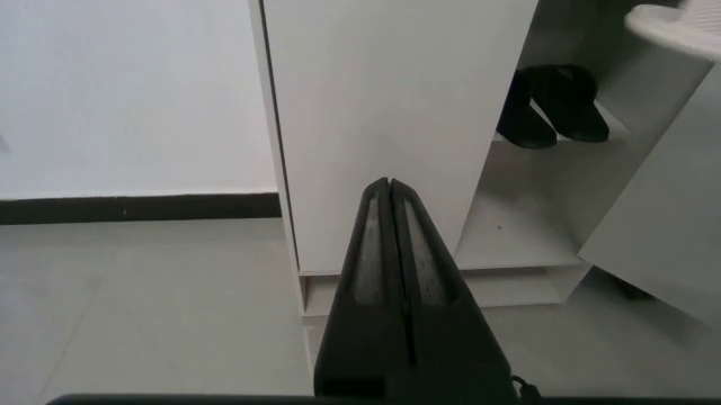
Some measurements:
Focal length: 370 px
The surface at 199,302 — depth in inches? 28.1
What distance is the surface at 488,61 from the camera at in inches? 14.2
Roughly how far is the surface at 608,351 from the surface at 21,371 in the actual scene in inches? 41.4
